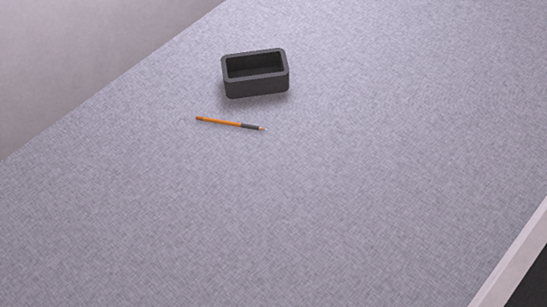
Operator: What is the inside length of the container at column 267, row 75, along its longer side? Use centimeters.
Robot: Approx. 10 centimeters
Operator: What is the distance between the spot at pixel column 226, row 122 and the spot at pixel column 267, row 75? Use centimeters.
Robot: Approx. 11 centimeters
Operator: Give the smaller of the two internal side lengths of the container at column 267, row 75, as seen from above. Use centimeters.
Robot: Approx. 5 centimeters
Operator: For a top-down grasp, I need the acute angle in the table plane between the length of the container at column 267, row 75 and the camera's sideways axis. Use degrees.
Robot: Approx. 9°
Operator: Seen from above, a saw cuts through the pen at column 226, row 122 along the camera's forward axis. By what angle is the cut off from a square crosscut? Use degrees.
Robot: Approx. 13°
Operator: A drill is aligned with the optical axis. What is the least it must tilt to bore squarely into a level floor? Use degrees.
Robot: Approx. 34°
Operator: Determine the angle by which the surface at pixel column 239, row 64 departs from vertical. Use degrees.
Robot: Approx. 0°
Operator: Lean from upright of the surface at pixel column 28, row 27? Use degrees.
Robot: Approx. 0°
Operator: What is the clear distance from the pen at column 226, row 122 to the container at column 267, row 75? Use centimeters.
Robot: Approx. 5 centimeters
